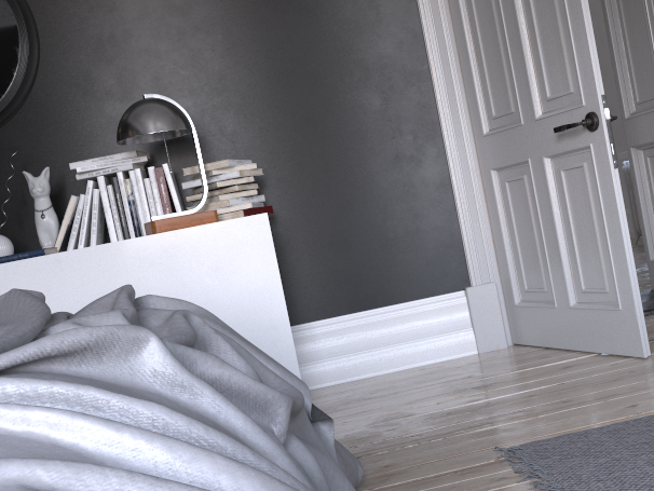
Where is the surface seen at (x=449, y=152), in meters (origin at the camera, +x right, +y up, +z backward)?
(0.61, 0.46, -4.76)

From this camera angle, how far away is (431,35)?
187 inches

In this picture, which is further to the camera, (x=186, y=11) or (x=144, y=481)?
(x=186, y=11)

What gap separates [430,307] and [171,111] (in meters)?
1.61

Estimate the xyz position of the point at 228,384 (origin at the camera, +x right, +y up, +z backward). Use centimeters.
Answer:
(-19, -27, -183)

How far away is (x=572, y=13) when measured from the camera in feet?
12.6

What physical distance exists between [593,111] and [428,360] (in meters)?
1.56

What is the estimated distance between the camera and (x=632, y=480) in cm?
236

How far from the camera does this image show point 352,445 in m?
3.39

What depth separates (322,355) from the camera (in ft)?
15.5

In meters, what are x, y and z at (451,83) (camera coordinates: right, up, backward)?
(0.62, 0.81, -4.78)

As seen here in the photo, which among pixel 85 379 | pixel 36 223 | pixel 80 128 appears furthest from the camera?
pixel 80 128

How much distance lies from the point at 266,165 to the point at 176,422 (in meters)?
3.53

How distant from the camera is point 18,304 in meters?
2.22

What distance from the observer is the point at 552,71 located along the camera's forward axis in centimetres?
408

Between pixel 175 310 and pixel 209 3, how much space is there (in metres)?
2.74

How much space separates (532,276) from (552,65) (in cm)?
104

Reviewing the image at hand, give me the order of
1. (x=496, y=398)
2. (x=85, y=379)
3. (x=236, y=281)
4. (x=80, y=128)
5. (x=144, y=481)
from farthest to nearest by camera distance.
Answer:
1. (x=80, y=128)
2. (x=236, y=281)
3. (x=496, y=398)
4. (x=85, y=379)
5. (x=144, y=481)

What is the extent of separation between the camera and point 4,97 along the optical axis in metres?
4.60

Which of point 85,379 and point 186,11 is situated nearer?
point 85,379

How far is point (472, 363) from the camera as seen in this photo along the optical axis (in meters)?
4.54

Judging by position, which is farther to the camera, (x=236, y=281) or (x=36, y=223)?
(x=36, y=223)

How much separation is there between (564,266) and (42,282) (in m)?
2.24
